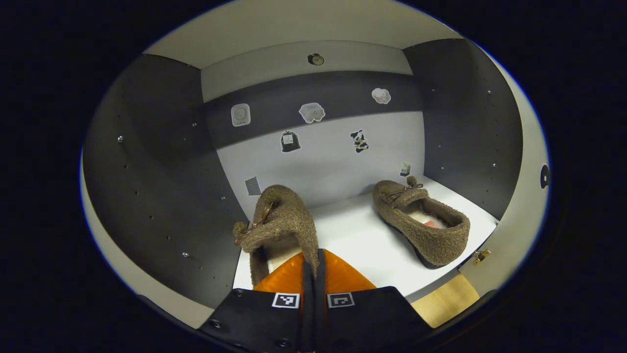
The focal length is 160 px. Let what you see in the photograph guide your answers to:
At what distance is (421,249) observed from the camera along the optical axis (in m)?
0.152

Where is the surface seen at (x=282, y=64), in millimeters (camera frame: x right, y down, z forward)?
(-61, -267, 236)

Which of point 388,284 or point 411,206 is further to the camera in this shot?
point 411,206

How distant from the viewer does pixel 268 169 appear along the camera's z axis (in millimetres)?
321

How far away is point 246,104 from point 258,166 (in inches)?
5.93

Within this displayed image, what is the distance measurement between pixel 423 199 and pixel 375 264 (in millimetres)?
142

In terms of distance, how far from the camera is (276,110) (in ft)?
0.907

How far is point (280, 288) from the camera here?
73 millimetres

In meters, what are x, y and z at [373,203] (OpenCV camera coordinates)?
(0.142, 0.064, 0.345)

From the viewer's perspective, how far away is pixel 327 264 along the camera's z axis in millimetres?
105

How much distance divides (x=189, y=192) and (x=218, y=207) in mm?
82

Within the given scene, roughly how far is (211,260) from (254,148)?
0.248m

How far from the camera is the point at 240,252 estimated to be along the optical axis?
0.266m

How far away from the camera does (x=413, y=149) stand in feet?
1.194

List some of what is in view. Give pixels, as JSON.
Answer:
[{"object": "brown fuzzy shoe", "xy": [276, 223]}]

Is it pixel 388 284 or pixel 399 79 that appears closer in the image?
pixel 388 284

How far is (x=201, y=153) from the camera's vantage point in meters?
0.225

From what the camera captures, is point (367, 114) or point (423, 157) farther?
point (423, 157)
